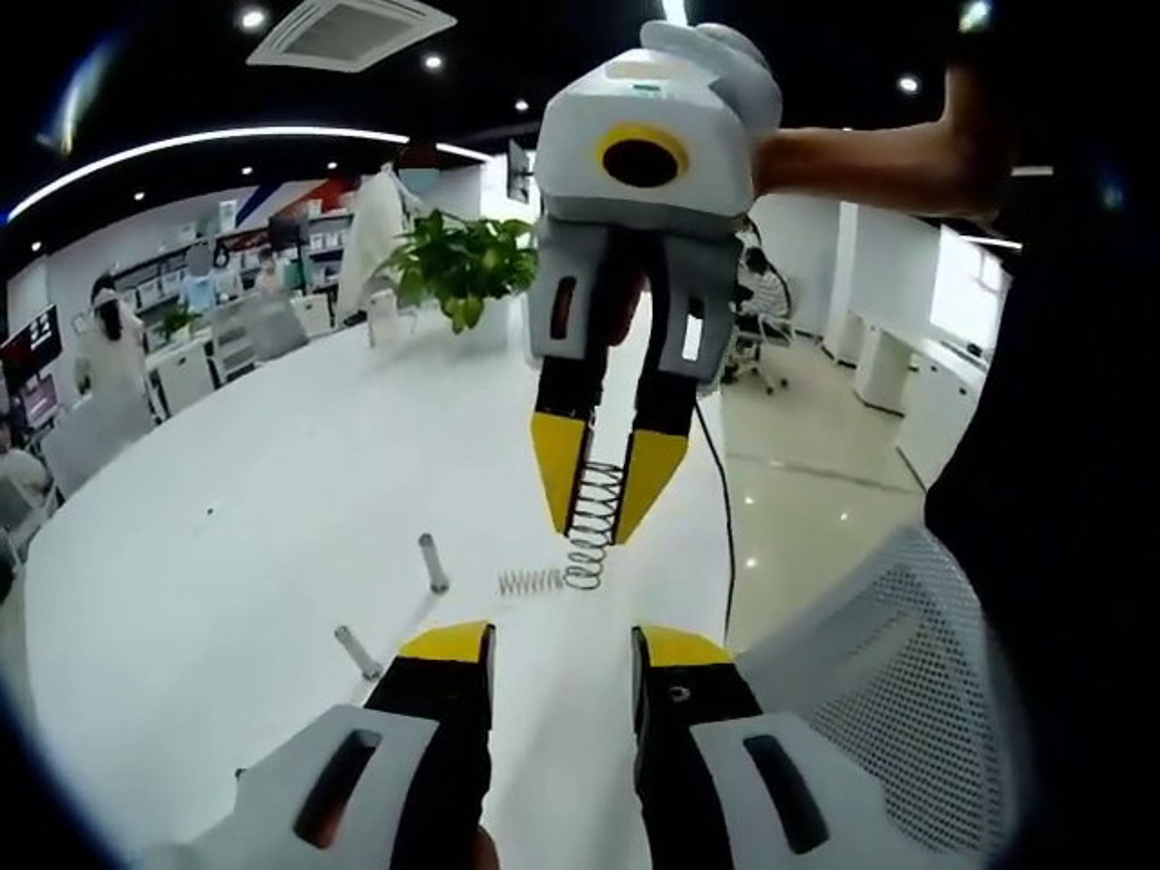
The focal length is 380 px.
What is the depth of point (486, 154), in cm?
471.3
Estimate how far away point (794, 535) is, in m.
1.469
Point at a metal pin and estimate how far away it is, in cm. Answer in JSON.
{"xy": [345, 635], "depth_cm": 18.2}
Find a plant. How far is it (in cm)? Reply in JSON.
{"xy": [457, 261], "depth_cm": 67.5}
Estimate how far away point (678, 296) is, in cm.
13.5
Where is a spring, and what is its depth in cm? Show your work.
Pixel: (513, 580)
Edges: (498, 585), (562, 580)
Span in the image = √((562 - 498)² + (585 - 580)²) = 64 px
True span ≈ 5.2 cm
Distance = focal length · true span / span in the image = 380 · 5.2 / 64 = 30.9 cm
